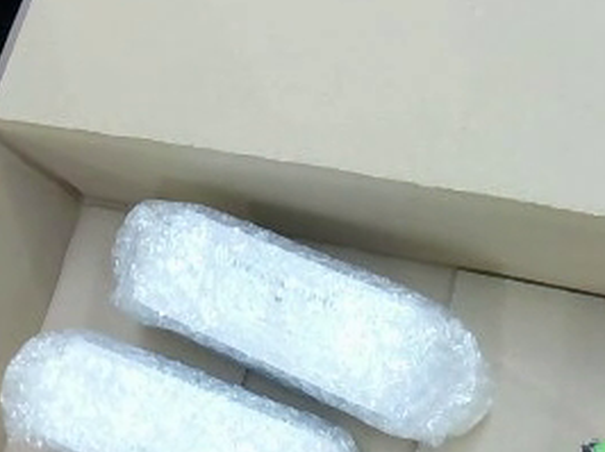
What's the z-distance of pixel [569, 310] from the camera?
(A) 799 millimeters
(B) 3508 millimeters
(C) 1675 millimeters
(D) 381 millimeters
Answer:
(D)
Distance of the open cardboard box located at [440, 80] from camera < 800 millimeters?
(A) No
(B) Yes
Answer:
(B)
I need to know which is nearer the camera, pixel [547, 357] or pixel [301, 350].
(A) pixel [547, 357]
(B) pixel [301, 350]
Answer:
(B)
How far away does pixel [601, 316] sit from the point where this was shot?
(A) 377 millimeters
(B) 193 millimeters
(C) 737 millimeters
(D) 1442 millimeters
Answer:
(A)
Pixel [139, 173] to the open cardboard box located at [440, 80], how far?
(A) 312 millimeters
(B) 640 millimeters
(C) 152 millimeters
Answer:
(C)
Give me the direct distance from pixel [301, 350] to pixel [317, 216].
(A) 79 millimeters
(B) 39 millimeters
(C) 10 millimeters
(D) 20 millimeters
Answer:
(A)
